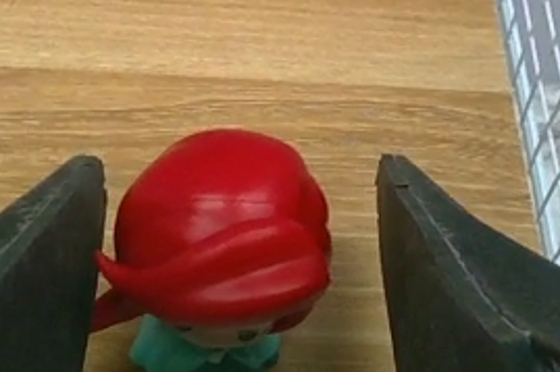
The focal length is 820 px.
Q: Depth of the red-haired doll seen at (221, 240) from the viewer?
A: 11.3 centimeters
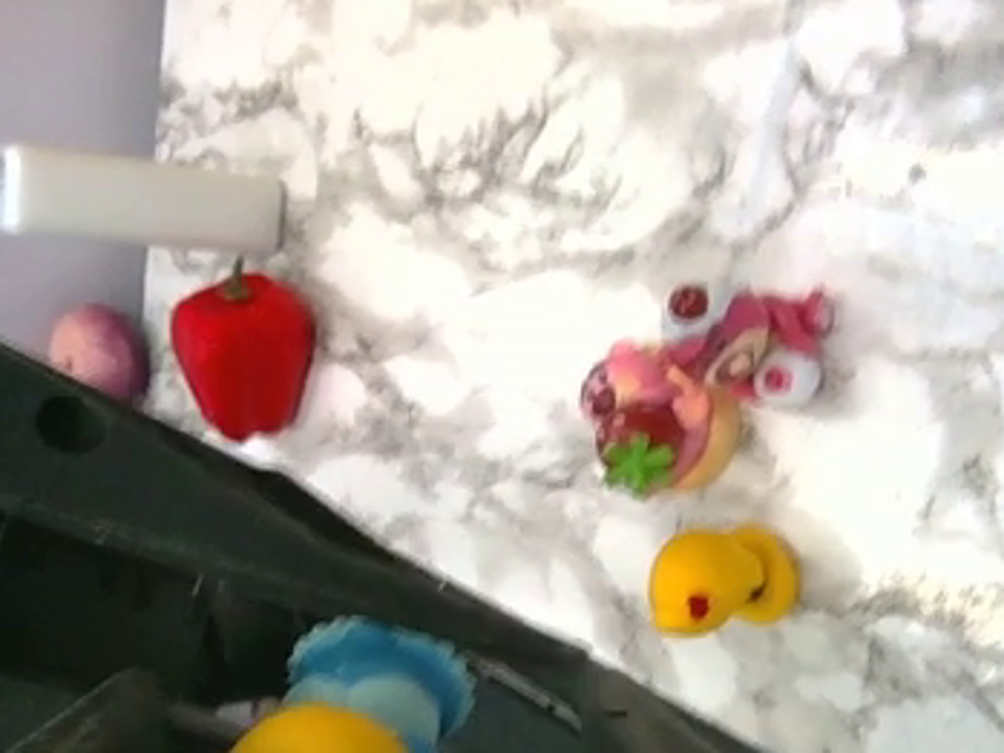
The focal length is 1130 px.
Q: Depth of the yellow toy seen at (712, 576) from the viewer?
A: 38.9 centimeters
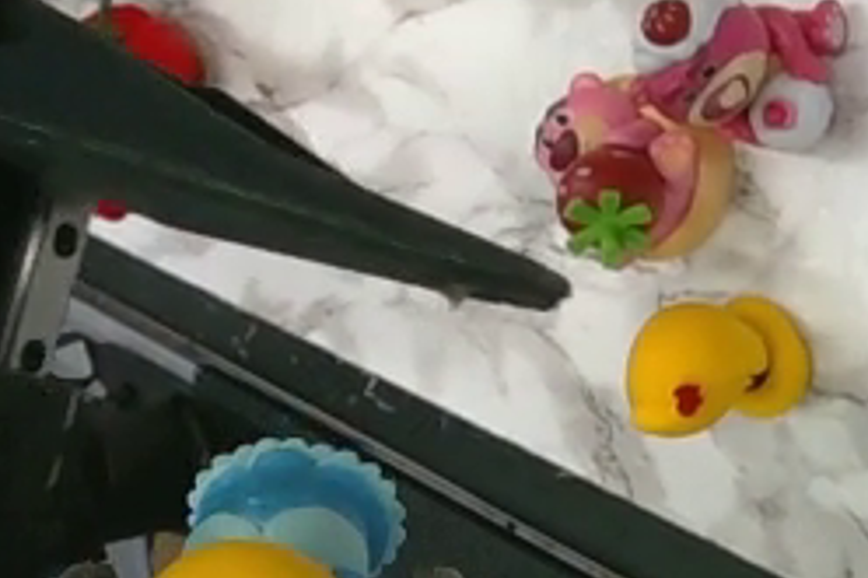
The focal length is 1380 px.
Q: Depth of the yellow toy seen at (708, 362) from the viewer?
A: 38.4 centimeters
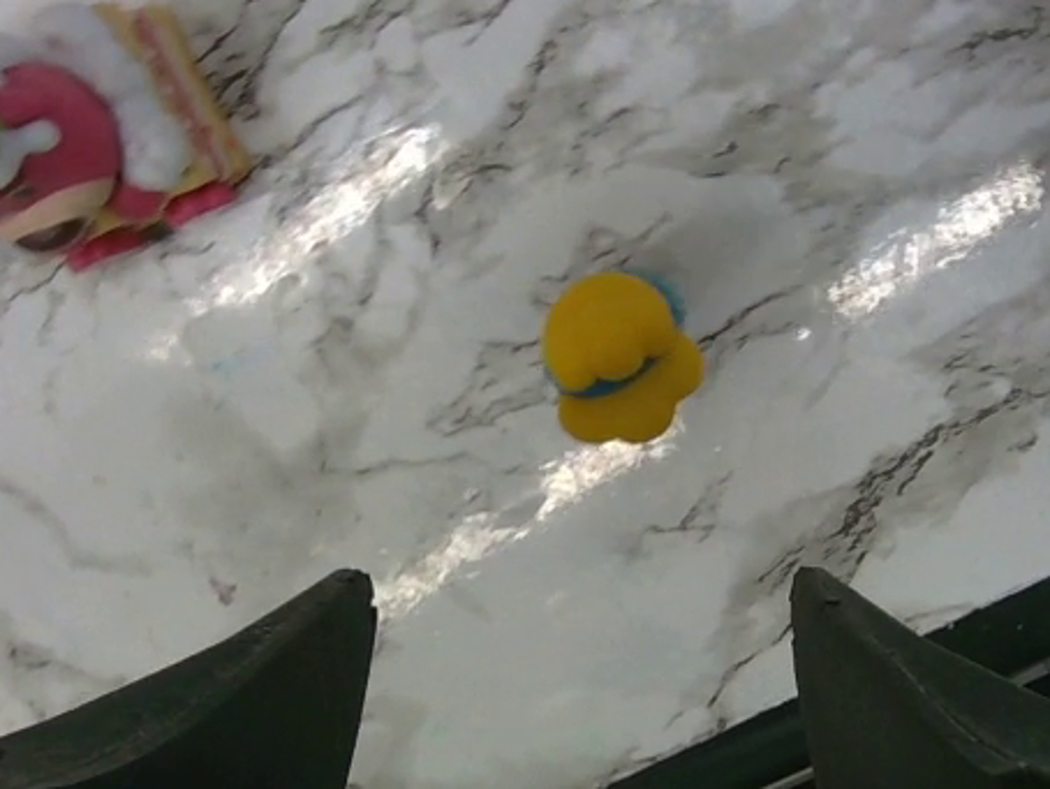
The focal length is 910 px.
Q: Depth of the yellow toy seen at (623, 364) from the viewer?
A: 16.2 centimeters
